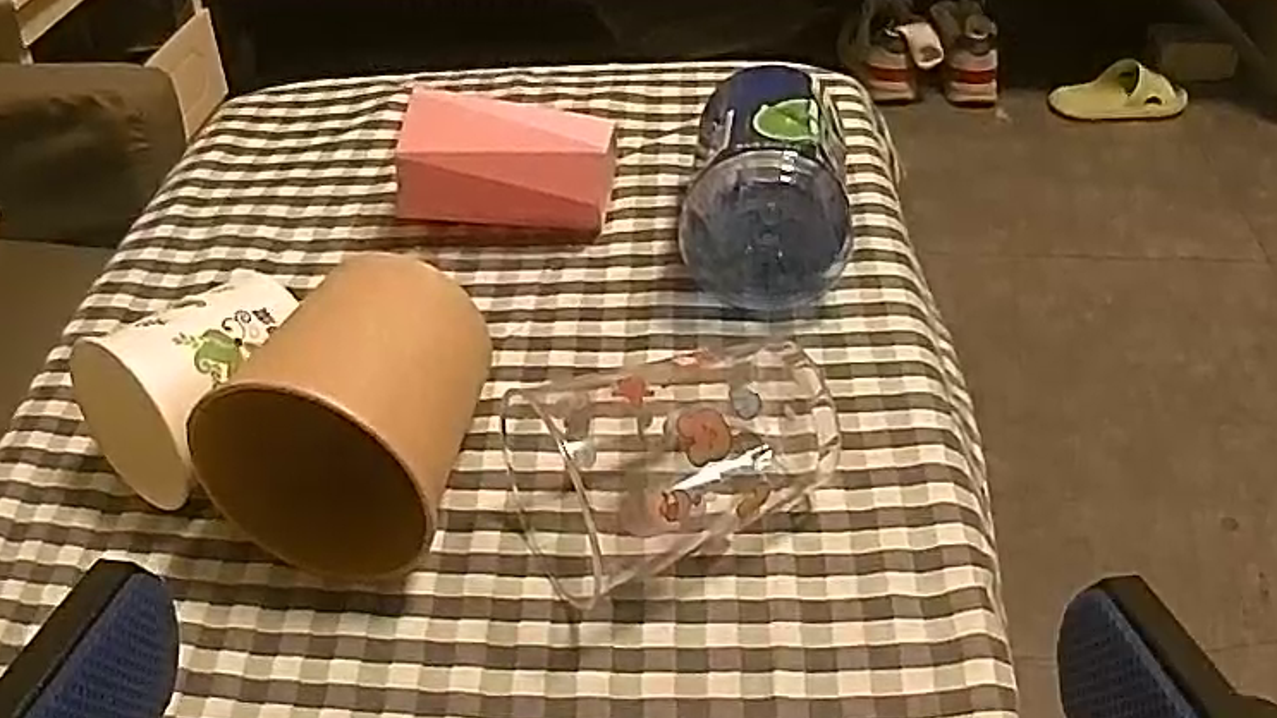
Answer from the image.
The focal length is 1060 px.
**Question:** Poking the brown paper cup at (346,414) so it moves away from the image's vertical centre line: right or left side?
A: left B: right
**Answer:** B

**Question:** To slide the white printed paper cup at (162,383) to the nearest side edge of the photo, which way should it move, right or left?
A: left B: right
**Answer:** A

